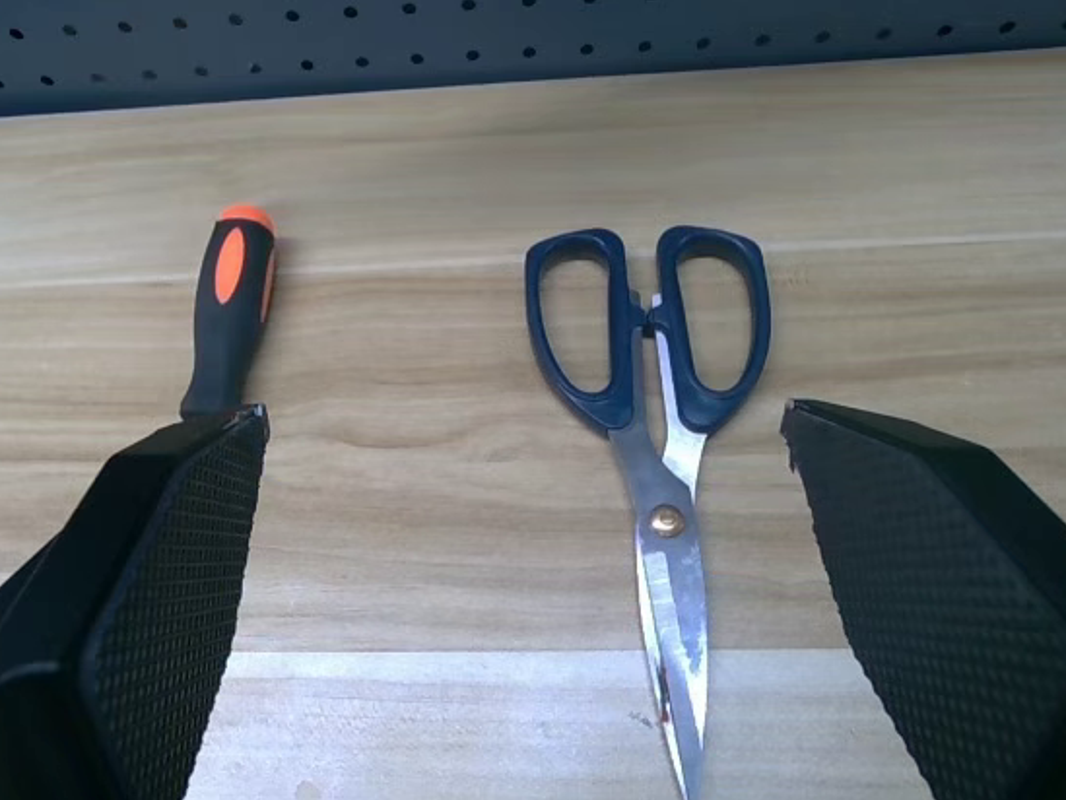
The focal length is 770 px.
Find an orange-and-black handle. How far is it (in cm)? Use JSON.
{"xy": [237, 270], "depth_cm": 27.6}
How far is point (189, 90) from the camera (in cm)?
37.1
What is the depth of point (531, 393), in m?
0.269
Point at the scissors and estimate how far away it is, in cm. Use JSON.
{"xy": [698, 410], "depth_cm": 24.4}
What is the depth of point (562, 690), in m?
0.218
